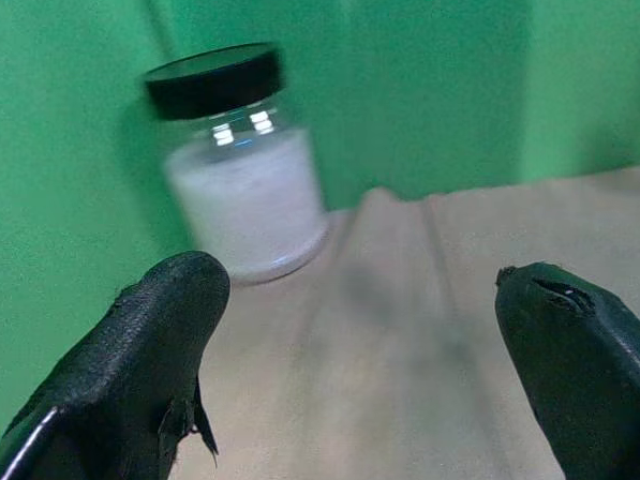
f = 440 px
- closest between the point at column 565, row 304 and the point at column 24, row 138: The point at column 565, row 304.
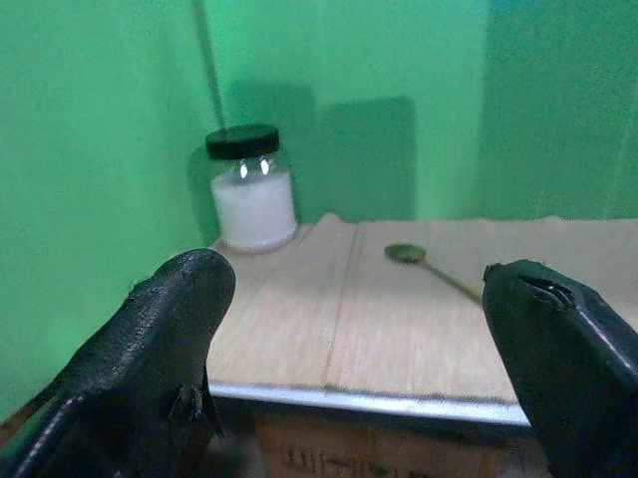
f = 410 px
- closest between the point at column 52, row 131 and the point at column 140, row 137: The point at column 52, row 131.
